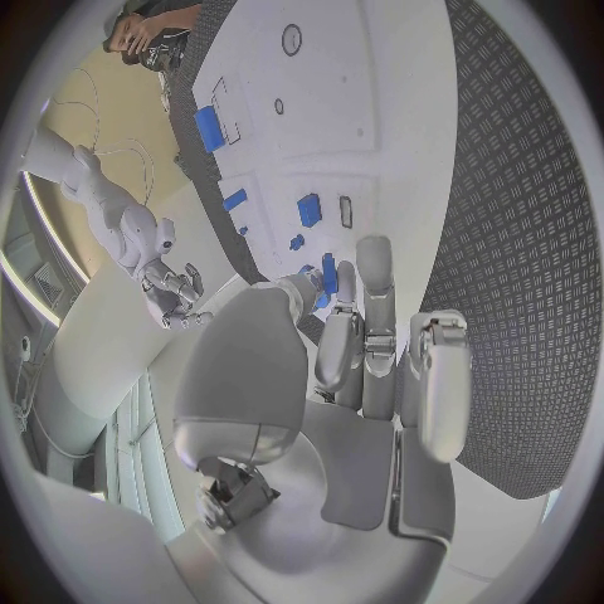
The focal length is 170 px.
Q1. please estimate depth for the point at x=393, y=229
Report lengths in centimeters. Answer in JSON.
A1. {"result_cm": 11.9}

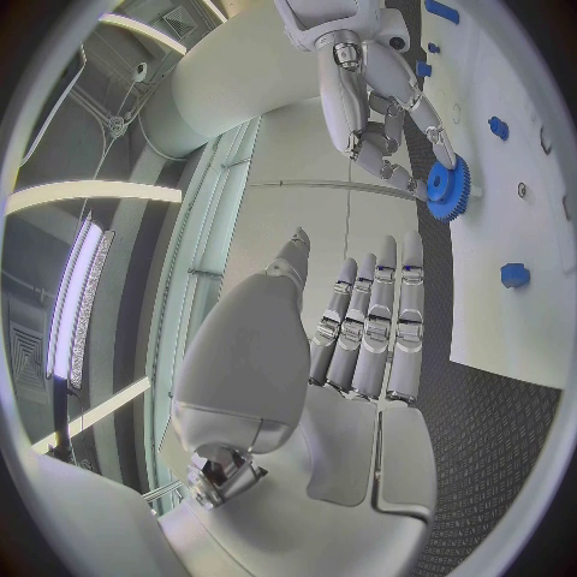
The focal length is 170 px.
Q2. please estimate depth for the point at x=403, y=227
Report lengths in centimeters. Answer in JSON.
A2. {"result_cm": 84.4}

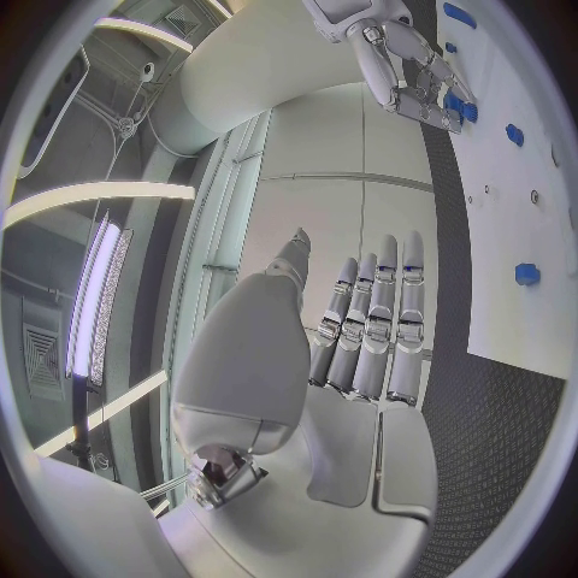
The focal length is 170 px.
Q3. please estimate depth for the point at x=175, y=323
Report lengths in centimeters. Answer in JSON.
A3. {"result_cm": 158.8}

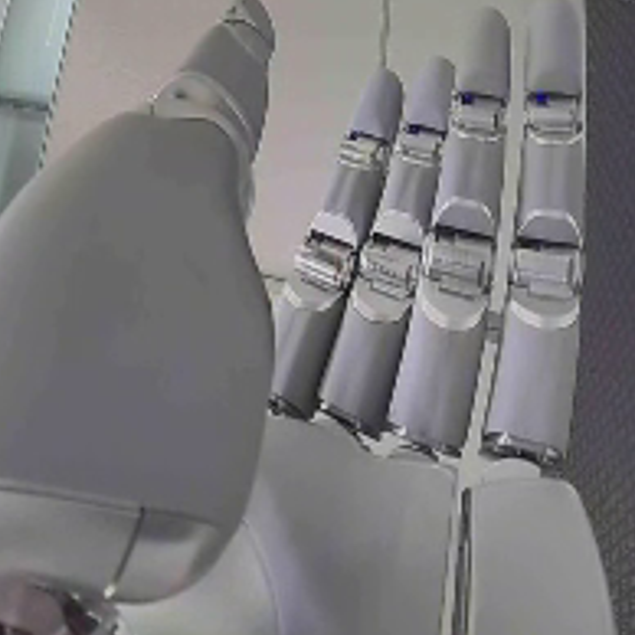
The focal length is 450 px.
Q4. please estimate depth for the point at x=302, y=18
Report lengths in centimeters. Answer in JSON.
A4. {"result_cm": 91.7}

